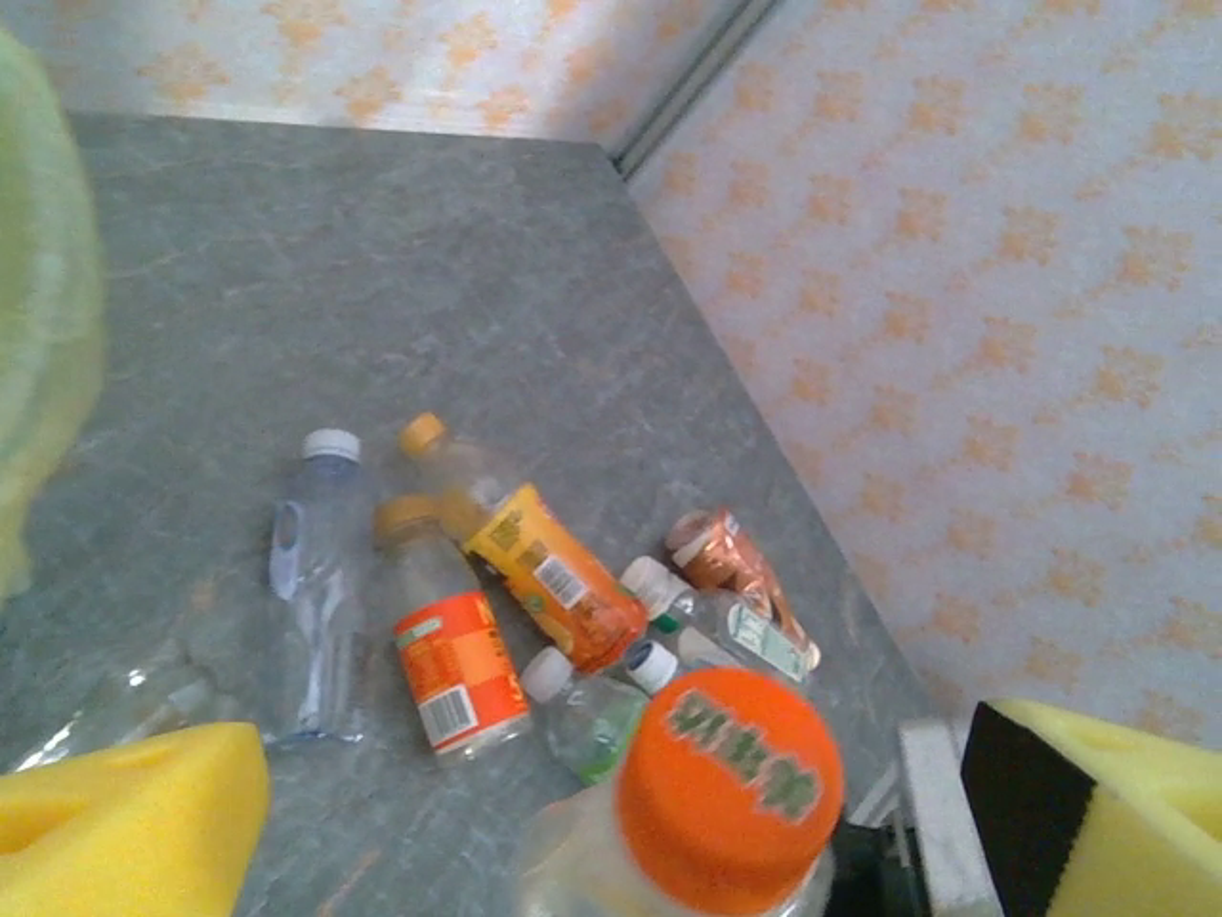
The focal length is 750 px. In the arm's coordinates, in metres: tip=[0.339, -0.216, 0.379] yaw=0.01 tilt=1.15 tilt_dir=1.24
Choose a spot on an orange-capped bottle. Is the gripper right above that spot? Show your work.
Orange-capped bottle: at (726, 788)
Going straight down, the gripper lands at: (153, 890)
Error right in the image: about 0.022 m
Error up in the image: about -0.002 m
Image right, in the arm's axes = (cos(yaw), sin(yaw)) = (cos(0.01), sin(0.01)) = (1.000, 0.010)
Image up, in the arm's axes = (-sin(yaw), cos(yaw)) = (-0.010, 1.000)
Move = error right * image right + error up * image up = 0.022 * (1.000, 0.010) + (-0.002) * (-0.010, 1.000) = (0.022, -0.002) m
Target = tip + move = (0.339, -0.216) + (0.022, -0.002) = (0.361, -0.218) m
Length of the move = sqrt(0.022^2 + (-0.002)^2) = 0.022 m
Lined up (within 0.02 m)? 0.022 >= 0.02, so no
